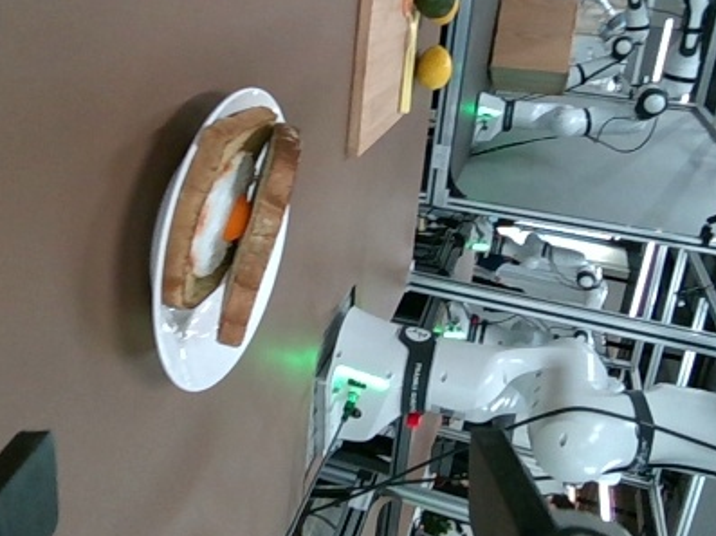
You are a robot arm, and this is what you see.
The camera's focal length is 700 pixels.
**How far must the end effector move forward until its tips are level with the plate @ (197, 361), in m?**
0.333 metres

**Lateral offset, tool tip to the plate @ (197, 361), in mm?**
left by 71 millimetres

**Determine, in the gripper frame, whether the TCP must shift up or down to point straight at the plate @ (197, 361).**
down

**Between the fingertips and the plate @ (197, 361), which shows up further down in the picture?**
the fingertips

